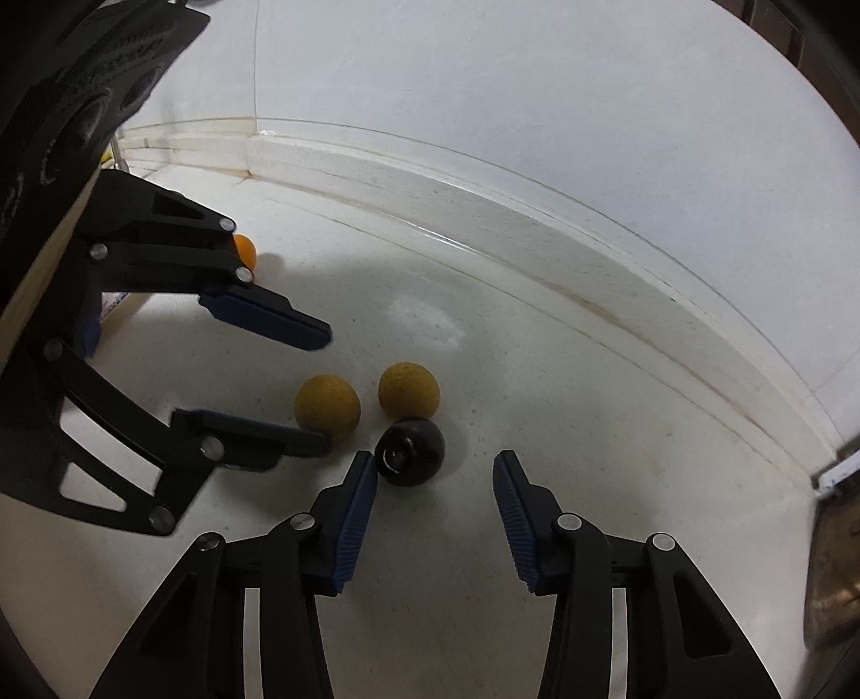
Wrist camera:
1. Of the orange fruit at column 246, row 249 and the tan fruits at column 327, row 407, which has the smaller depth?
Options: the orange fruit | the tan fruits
the tan fruits
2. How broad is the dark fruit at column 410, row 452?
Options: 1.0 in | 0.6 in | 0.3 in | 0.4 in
1.0 in
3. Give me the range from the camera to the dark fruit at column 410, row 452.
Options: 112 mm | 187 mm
112 mm
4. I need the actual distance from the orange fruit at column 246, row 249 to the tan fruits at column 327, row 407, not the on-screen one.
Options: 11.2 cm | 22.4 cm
11.2 cm
